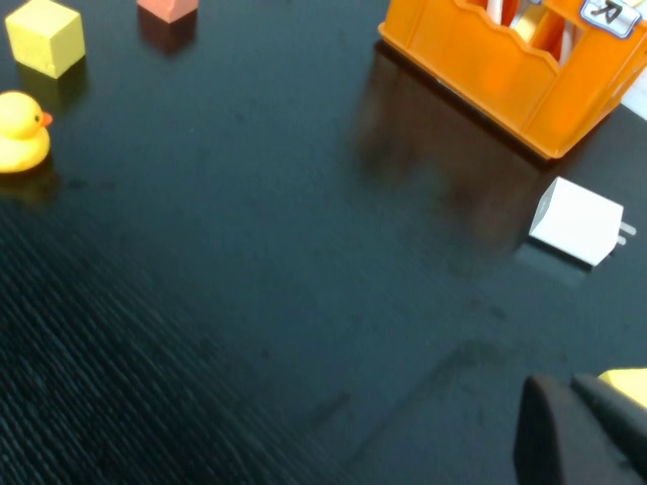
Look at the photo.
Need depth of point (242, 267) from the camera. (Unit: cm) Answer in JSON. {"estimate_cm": 38.3}
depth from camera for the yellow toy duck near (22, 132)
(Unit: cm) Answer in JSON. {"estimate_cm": 37.4}
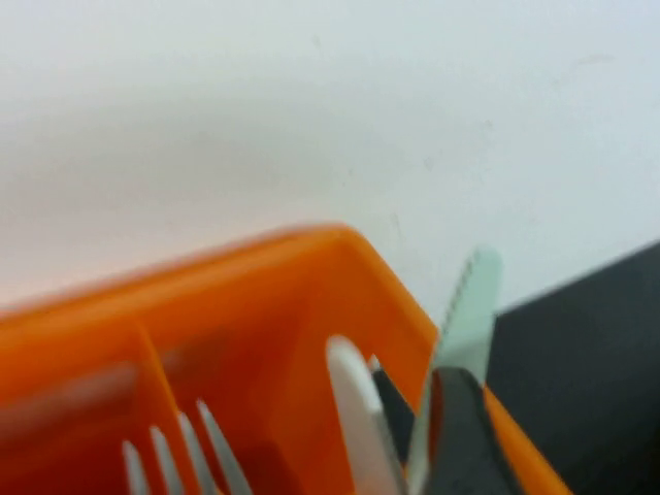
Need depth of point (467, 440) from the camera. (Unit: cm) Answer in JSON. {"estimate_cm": 8.4}
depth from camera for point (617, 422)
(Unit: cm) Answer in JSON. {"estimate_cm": 39.9}
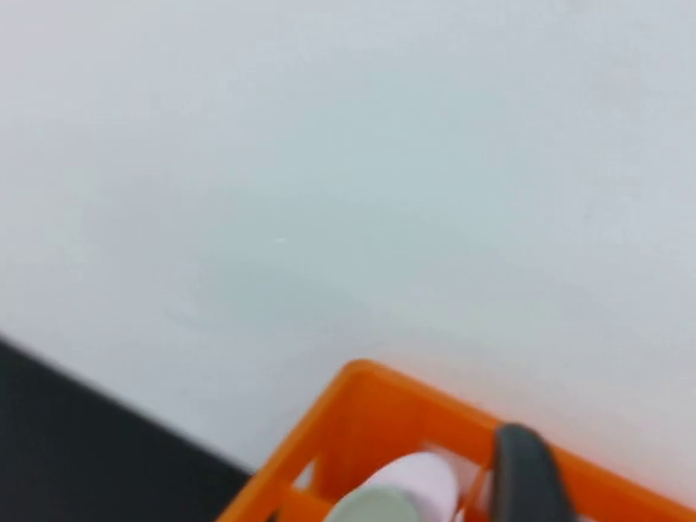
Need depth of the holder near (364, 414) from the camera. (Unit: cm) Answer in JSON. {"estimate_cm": 32.9}
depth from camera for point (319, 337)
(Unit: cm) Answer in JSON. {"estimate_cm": 35.4}
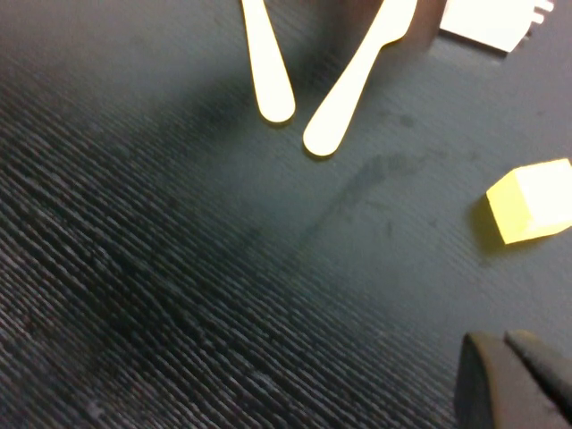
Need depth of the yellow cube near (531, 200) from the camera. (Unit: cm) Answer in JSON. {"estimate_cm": 30.4}
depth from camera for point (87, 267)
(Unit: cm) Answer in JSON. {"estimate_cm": 30.0}
